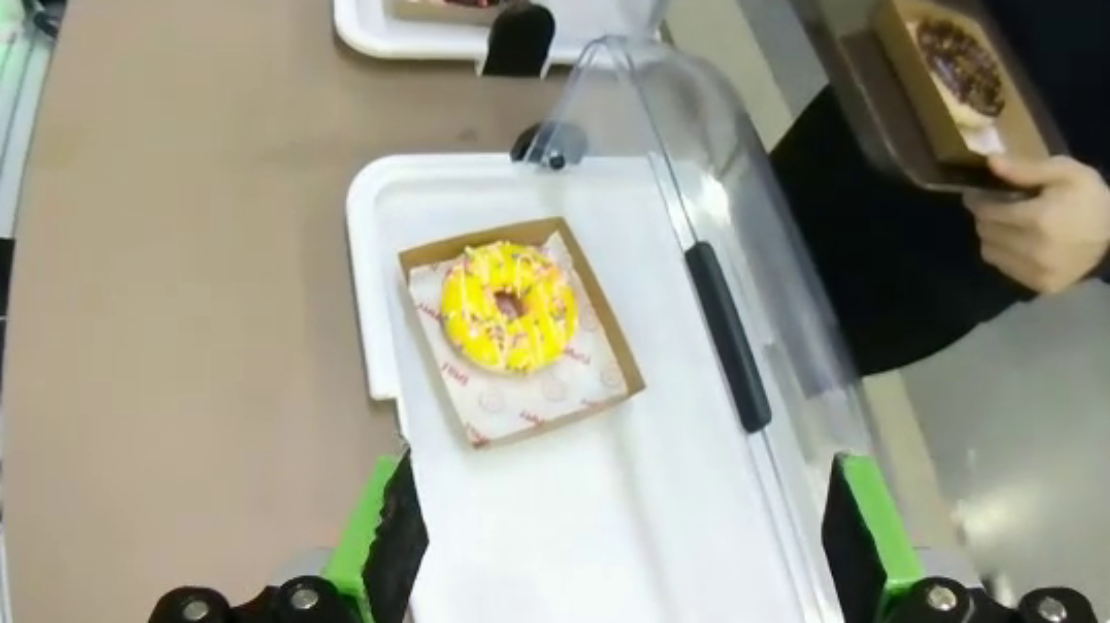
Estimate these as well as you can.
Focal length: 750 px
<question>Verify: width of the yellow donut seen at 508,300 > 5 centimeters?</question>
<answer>yes</answer>
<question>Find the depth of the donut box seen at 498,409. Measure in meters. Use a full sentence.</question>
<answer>The donut box seen at 498,409 has a depth from the camera of 0.479 meters.</answer>
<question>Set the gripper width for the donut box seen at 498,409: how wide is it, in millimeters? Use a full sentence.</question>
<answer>The real width of the donut box seen at 498,409 is roughly 129 millimeters.</answer>
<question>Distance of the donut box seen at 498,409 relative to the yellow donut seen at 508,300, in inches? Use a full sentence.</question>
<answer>The distance from the yellow donut seen at 508,300 to the donut box seen at 498,409 is 3.0 inches.</answer>
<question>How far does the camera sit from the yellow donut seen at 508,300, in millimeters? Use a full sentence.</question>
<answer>Looking through the camera, the yellow donut seen at 508,300 is about 509 millimeters away.</answer>
